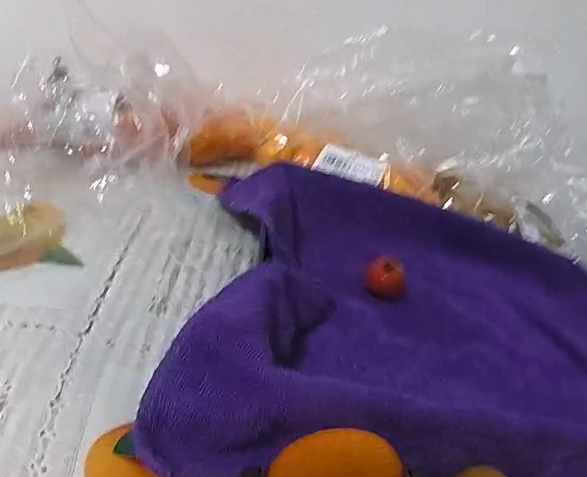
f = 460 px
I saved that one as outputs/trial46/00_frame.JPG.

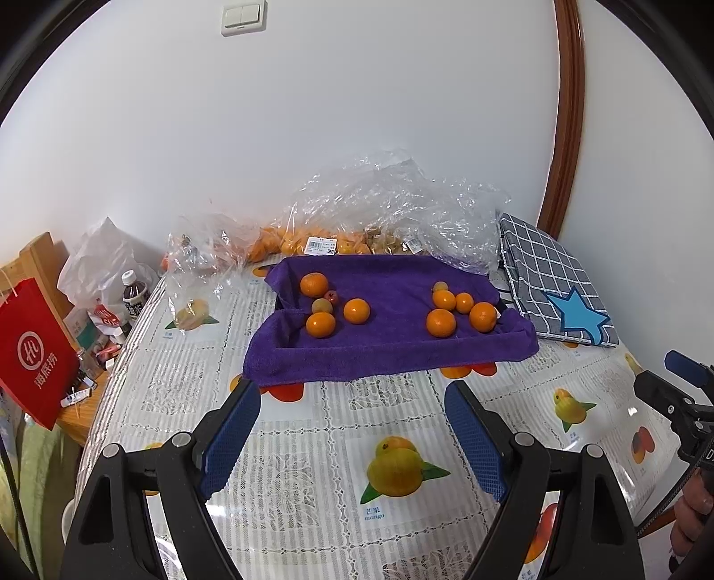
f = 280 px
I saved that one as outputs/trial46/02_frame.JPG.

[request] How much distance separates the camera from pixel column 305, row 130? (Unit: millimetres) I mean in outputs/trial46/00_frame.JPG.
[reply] About 399 mm
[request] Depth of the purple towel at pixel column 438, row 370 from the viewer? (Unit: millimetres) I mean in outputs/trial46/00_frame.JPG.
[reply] About 213 mm
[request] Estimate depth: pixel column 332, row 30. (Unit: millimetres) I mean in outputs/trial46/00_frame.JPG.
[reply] About 436 mm
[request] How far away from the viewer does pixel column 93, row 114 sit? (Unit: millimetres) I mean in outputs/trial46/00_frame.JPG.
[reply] About 283 mm
